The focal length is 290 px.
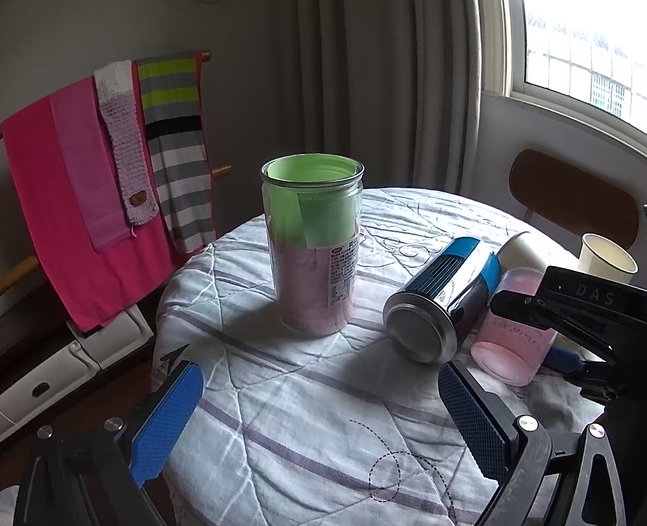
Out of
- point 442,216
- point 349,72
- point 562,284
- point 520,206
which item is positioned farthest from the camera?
point 349,72

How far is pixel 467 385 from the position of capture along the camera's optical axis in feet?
0.274

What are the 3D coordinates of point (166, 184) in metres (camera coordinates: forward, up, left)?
(0.799, 0.261, 0.502)

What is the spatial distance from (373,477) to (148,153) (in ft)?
3.129

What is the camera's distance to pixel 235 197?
1.294 meters

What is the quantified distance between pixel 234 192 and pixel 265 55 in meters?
0.718

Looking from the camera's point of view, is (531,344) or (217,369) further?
(217,369)

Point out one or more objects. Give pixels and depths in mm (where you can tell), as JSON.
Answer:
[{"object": "rack", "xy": [17, 275]}, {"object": "pink cup", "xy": [515, 342], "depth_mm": 148}]

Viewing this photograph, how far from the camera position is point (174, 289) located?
282mm

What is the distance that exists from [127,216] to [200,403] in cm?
80.6

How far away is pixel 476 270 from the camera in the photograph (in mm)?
198

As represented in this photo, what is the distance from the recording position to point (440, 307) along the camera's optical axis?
0.545ft

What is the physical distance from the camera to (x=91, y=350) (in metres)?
0.755

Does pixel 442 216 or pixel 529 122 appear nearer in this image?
pixel 442 216

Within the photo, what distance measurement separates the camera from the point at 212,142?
112.3 cm

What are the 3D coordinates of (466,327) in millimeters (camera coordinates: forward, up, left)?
(173, -42, -97)

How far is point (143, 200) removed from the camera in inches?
29.61

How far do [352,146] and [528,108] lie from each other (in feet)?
2.194
